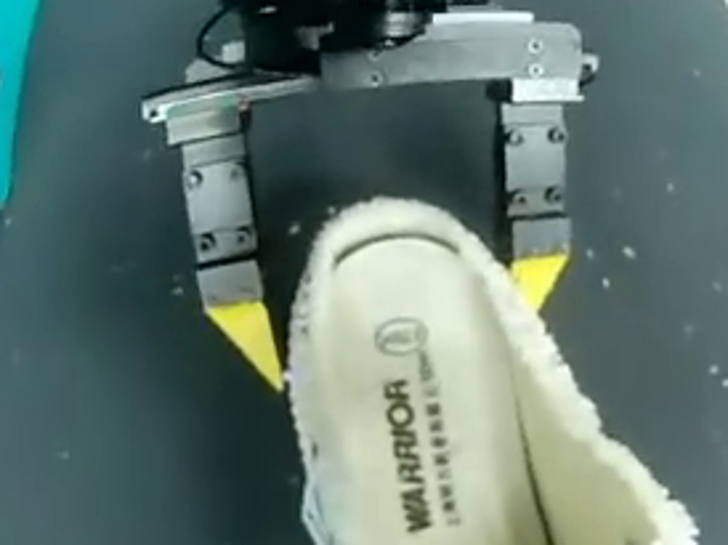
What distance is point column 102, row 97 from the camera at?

0.244m

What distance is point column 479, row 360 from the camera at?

0.176m

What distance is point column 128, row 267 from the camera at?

0.220m

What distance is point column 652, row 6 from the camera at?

0.273m

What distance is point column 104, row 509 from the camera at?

0.192m

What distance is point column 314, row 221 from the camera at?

0.226m

